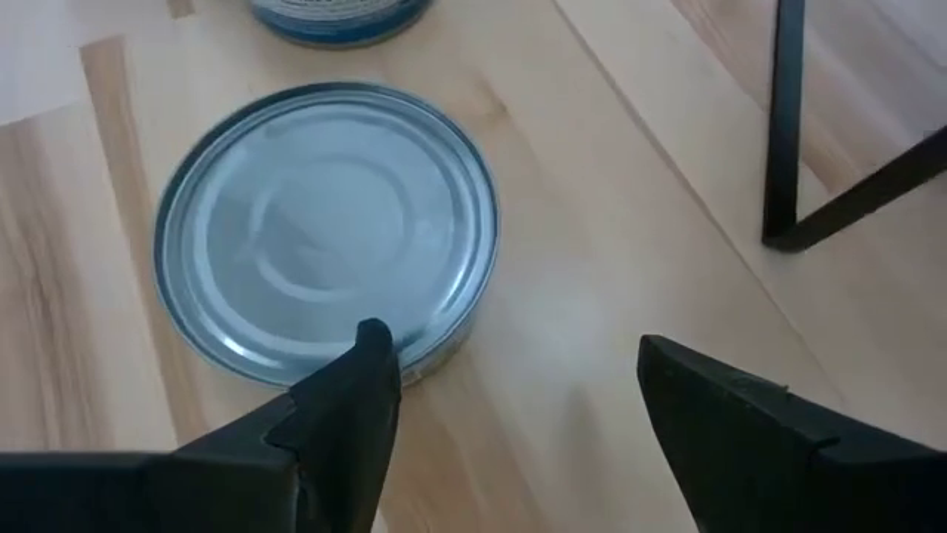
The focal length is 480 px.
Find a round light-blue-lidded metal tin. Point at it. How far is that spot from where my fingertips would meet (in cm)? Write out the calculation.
Where the fingertips would meet: at (528, 349), depth ≈ 10.9 cm
Round light-blue-lidded metal tin: at (323, 22), depth ≈ 17.1 cm
Ahead = object depth − fingertip depth = 17.1 − 10.9 = 6.2 cm
Right of the fingertips ≈ -6.8 cm
Down from the fingertips ≈ -10.7 cm
Straight-line distance = √(ahead² + right² + down²) = √(6.2² + (-6.8)² + (-10.7)²) = 14.1 cm
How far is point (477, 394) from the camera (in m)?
0.13
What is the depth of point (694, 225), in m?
0.15
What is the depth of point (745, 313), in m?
0.14
